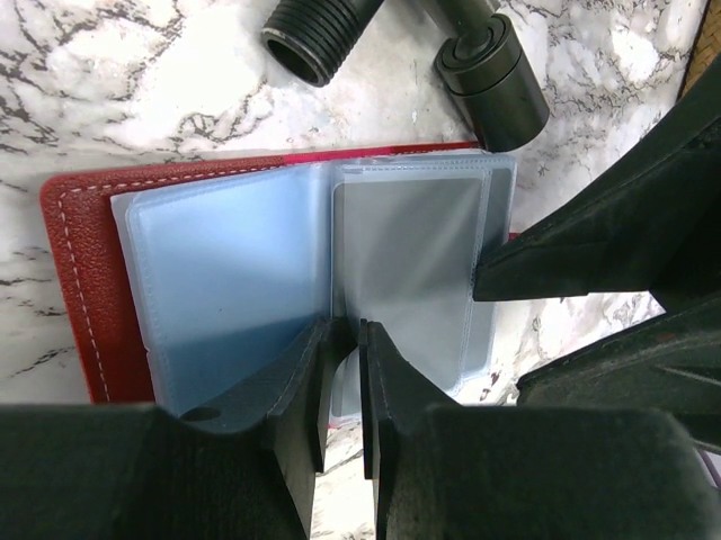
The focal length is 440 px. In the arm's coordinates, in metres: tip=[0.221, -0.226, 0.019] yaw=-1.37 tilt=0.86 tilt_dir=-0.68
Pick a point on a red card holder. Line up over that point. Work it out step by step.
Red card holder: at (73, 199)
Going straight down, the gripper lands at: (344, 331)
Offset right in the image ≈ -0.068 m
Offset up in the image ≈ 0.053 m
Image right, in the arm's axes = (cos(yaw), sin(yaw)) = (cos(-1.37), sin(-1.37)) = (0.199, -0.980)
Image up, in the arm's axes = (-sin(yaw), cos(yaw)) = (0.980, 0.199)
Move = offset right * image right + offset up * image up = -0.068 * (0.199, -0.980) + 0.053 * (0.980, 0.199) = (0.038, 0.077) m
Target = tip + move = (0.221, -0.226) + (0.038, 0.077) = (0.259, -0.149) m
Length of the move = sqrt(0.038^2 + 0.077^2) = 0.086 m
Already lined up (within 0.02 m)? 0.086 >= 0.02, so no
